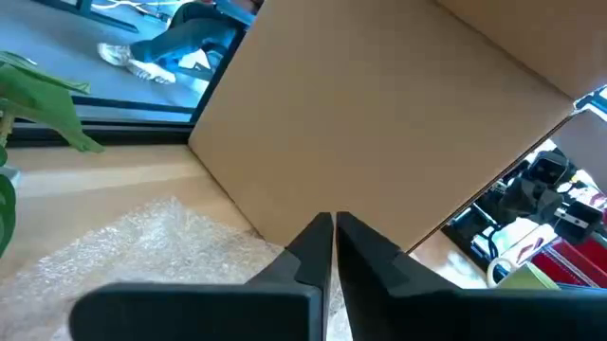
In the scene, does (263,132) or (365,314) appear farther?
(263,132)

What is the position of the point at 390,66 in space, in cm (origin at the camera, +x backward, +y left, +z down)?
(-25.6, -7.0, -9.0)

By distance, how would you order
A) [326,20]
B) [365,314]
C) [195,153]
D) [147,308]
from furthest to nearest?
[195,153], [326,20], [365,314], [147,308]

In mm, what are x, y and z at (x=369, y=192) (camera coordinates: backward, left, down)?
(-275, -56, 17)

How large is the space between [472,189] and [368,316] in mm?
199

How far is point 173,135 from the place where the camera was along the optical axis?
14.43 inches

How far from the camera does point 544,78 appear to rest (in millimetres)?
211

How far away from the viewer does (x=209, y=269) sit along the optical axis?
0.859 feet

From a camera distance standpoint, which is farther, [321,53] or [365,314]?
[321,53]

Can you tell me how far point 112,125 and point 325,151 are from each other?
0.704ft

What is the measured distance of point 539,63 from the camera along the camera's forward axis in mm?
210

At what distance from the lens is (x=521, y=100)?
216 mm

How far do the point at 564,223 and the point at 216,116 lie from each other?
1.907 feet

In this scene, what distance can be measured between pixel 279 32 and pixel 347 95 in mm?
100

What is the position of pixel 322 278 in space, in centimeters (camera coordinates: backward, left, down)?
(-6.1, -0.3, 2.1)

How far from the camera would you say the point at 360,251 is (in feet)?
0.24

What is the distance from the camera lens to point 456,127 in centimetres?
23.5

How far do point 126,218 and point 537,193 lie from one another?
636mm

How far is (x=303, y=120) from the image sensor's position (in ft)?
0.98

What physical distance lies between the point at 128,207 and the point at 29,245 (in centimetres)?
7.3

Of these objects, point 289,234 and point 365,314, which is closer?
point 365,314

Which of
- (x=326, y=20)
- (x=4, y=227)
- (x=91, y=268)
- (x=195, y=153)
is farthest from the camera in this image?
(x=195, y=153)

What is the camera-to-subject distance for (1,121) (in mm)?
170
